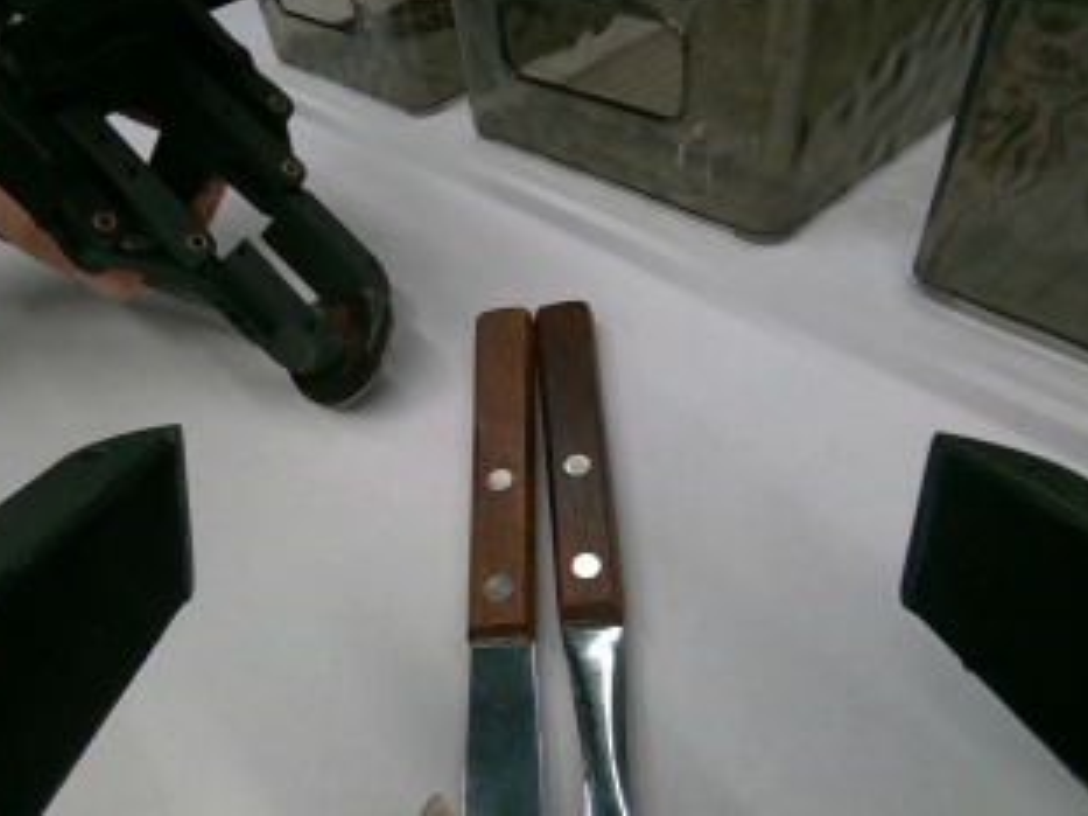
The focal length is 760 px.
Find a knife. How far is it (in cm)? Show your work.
Pixel: (585, 534)
Edge pixels: (557, 561), (617, 556)
Span in pixels = √((617 − 557)² + (561 − 556)²) = 60 px
Real span ≈ 1.2 cm
Depth = focal length × real span ÷ span in pixels = 760 × 1.2 ÷ 60 = 15.2 cm
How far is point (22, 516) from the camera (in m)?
0.070
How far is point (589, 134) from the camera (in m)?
0.263
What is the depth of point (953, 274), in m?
0.194
